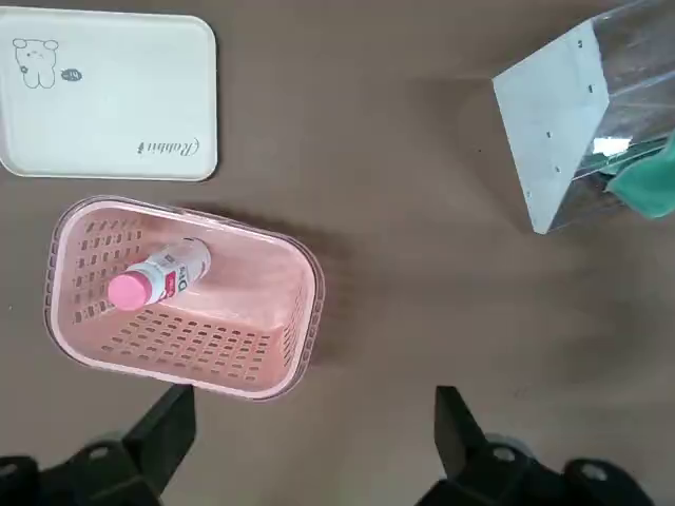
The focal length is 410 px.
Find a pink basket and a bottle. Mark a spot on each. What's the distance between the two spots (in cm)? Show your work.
Pink basket: pixel (235, 336), depth ≈ 60.1 cm
Bottle: pixel (153, 279), depth ≈ 43.2 cm
Gap in the image plane ≈ 10.3 cm
Depth gap = 60.1 − 43.2 = 16.9 cm
Total distance = √(gap in the image plane² + depth gap²) = √(10.3² + 16.9²) = 19.8 cm
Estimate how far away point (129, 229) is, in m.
0.55
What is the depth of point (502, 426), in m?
0.68
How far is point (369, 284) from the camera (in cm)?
63.3
